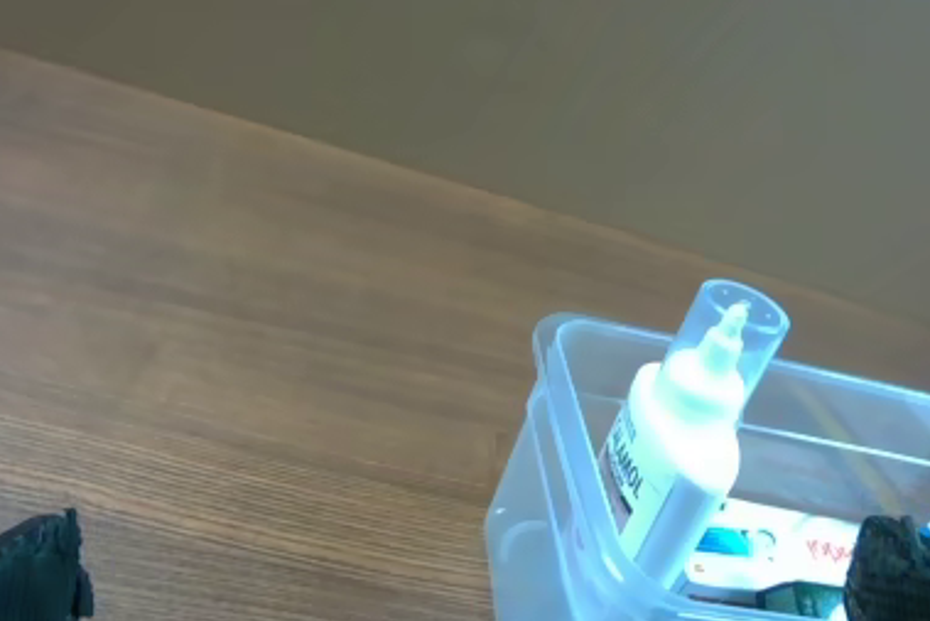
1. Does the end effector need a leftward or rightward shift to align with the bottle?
right
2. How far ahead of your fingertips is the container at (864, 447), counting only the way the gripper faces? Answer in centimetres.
21.5
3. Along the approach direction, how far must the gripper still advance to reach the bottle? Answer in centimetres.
12.6
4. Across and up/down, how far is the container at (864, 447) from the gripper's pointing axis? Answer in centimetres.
17.7 to the right and 15.4 down
